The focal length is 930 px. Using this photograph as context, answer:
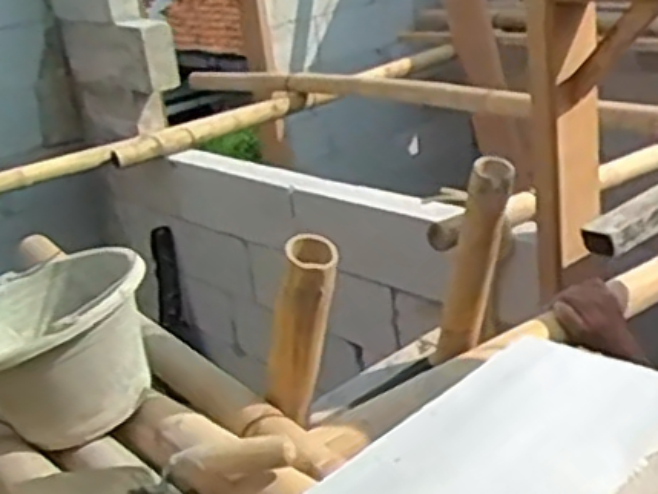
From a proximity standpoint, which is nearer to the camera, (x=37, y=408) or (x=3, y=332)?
(x=37, y=408)

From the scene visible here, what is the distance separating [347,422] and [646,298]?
1.776ft

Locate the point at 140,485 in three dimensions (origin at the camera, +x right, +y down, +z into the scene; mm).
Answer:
(-188, 238, 936)

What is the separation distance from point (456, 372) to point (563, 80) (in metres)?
0.608

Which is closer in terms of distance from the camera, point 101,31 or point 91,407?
point 91,407

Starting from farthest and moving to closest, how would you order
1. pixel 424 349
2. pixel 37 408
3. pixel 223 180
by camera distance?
1. pixel 223 180
2. pixel 424 349
3. pixel 37 408

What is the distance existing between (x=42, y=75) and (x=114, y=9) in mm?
290

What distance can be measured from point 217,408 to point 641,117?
1392 mm

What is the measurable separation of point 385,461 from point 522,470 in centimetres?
11.0

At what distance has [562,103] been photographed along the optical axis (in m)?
1.596

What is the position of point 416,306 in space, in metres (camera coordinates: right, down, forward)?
(0.194, 0.131, 2.071)

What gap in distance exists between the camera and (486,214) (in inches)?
45.16

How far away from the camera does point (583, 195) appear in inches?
68.91

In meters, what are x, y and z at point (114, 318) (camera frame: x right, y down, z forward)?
(-0.230, 0.076, 1.003)

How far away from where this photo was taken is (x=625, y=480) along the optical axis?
0.676 meters

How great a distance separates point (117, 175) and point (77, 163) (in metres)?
0.115

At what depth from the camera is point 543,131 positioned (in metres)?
1.688

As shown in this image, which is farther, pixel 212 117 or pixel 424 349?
pixel 212 117

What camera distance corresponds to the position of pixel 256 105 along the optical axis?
9.064 feet

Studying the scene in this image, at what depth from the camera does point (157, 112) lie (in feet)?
8.571

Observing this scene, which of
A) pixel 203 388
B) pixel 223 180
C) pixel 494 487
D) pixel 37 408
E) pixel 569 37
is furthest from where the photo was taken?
pixel 223 180

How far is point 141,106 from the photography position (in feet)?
8.521

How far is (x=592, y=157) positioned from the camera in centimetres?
174.8
